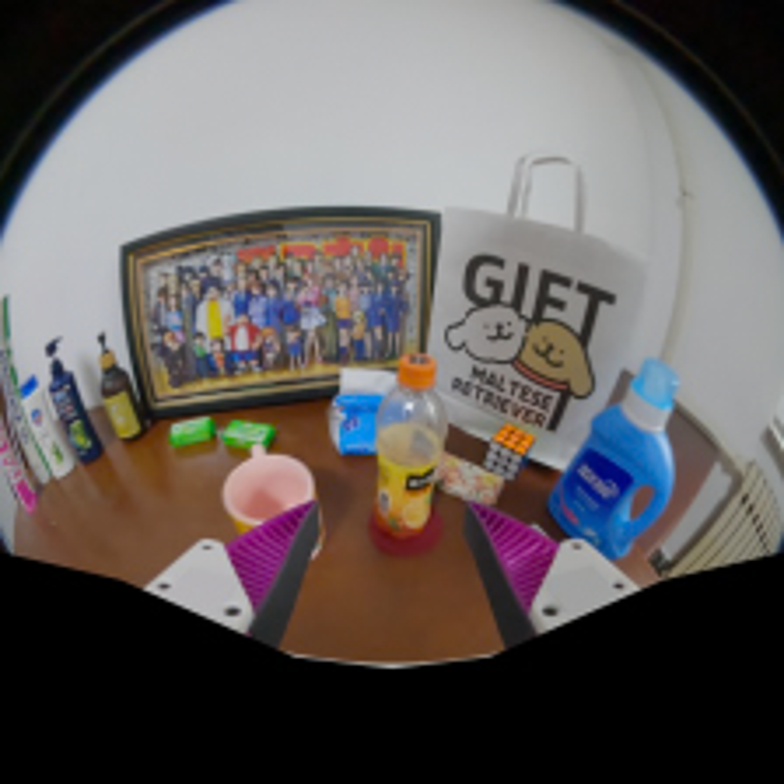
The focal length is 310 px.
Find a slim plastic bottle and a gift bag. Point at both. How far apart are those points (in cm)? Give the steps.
Slim plastic bottle: at (411, 421), depth ≈ 24.7 cm
Gift bag: at (533, 323), depth ≈ 37.6 cm
Difference in the image plane ≈ 20.9 cm
Depth difference = 37.6 - 24.7 = 12.9 cm
Distance = √(difference in the image plane² + depth difference²) = √(20.9² + 12.9²) = 24.6 cm
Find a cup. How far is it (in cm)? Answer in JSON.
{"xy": [264, 488], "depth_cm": 30.8}
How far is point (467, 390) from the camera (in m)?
0.48
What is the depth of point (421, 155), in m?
0.50
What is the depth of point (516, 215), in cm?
33.2
